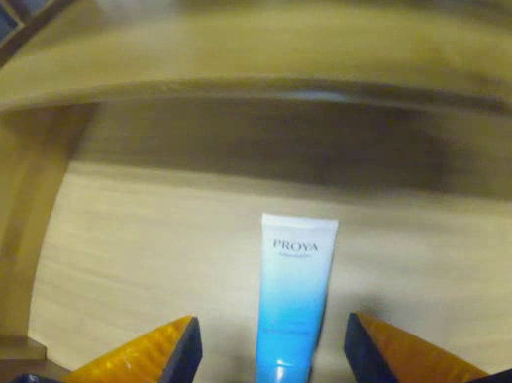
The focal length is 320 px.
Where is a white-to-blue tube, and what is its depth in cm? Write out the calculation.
Location: (291, 300)
Edge pixels: (259, 304), (325, 309)
Size in the image = sqrt((325 - 259)^2 + (309 - 304)^2) = 66 px
Actual size ≈ 3.9 cm
Depth = focal length * actual size / size in the image = 320 * 3.9 / 66 = 18.9 cm
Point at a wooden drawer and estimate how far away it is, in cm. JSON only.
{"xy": [9, 231], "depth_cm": 19.1}
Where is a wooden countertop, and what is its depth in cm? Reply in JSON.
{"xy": [326, 23], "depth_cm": 11.9}
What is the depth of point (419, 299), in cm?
17.9
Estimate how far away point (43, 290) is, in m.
0.21
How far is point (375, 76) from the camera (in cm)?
10.1
